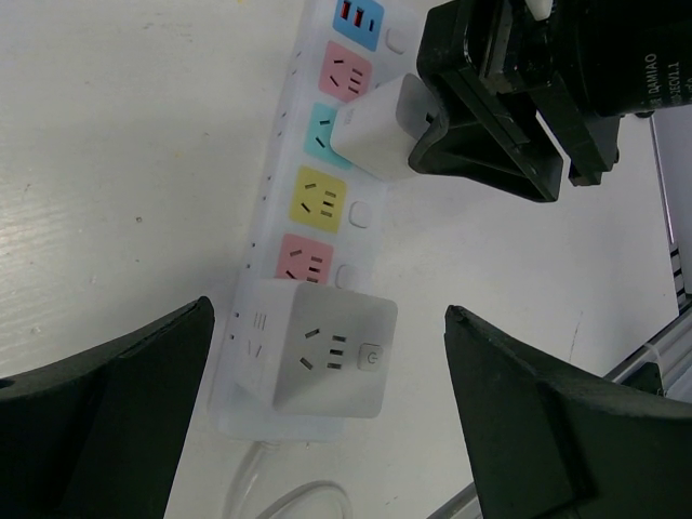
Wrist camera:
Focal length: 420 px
How much distance separates the camera from the strip? 262 mm
Operator question: is the plug to the gripper's left in this view? Return a boolean. false
Project the fingertip-to-white cube adapter vector onto the approach axis: how long is it? 12 mm
How far left or right should I steer the arm to line up with the white cube adapter? 3 mm to the left
Determine the axial distance between the fingertips and the plug. 112 mm
How far left or right of the fingertips is the strip? 7 mm to the left
